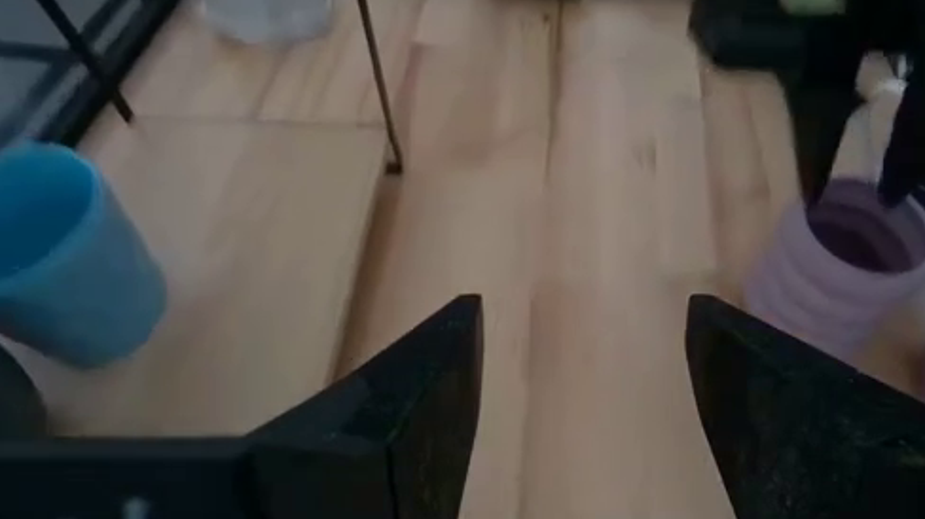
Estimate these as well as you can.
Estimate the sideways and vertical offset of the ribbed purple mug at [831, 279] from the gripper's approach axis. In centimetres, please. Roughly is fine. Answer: Right by 16 centimetres, down by 10 centimetres.
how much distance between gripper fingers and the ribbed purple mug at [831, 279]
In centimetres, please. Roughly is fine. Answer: 29 centimetres.
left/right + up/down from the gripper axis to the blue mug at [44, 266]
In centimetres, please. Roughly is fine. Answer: Left by 24 centimetres, down by 6 centimetres.
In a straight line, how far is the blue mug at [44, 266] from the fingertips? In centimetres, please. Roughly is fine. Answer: 29 centimetres.
